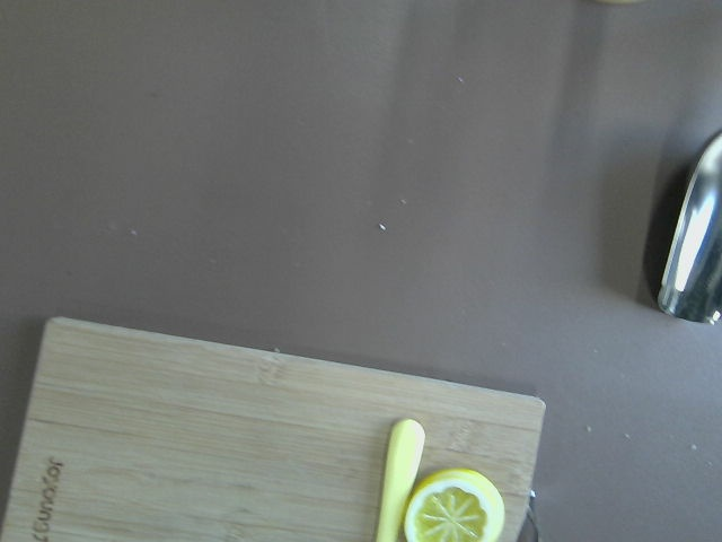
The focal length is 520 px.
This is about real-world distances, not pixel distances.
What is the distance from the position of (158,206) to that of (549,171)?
10.79 inches

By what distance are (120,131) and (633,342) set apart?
0.387m

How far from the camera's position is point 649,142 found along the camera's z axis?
0.381 meters

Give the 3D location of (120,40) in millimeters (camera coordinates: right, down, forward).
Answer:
(-164, -155, 352)

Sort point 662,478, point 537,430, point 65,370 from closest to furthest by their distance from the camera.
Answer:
point 65,370, point 537,430, point 662,478

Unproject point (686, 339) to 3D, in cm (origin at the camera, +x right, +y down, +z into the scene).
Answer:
(23.6, 5.1, 37.9)

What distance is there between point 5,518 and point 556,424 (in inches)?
14.41

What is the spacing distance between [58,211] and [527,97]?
0.332m

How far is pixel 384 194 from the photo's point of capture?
36.4 cm

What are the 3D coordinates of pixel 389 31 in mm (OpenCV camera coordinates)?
(19, -168, 367)

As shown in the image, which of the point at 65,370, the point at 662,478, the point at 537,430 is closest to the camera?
the point at 65,370

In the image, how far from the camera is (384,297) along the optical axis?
0.362 meters

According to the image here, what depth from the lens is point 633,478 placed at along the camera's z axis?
37.3cm

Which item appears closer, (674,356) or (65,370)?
(65,370)

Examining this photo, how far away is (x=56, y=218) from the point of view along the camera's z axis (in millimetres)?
345

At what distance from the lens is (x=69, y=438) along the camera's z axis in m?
0.326

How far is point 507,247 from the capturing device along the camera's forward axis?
370mm

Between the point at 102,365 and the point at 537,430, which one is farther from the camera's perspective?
the point at 537,430

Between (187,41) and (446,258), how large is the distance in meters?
0.231

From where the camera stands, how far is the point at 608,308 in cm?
37.5

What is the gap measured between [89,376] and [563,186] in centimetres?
34.4

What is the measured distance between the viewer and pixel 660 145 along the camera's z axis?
0.382 meters

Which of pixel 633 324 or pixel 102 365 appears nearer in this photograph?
pixel 102 365
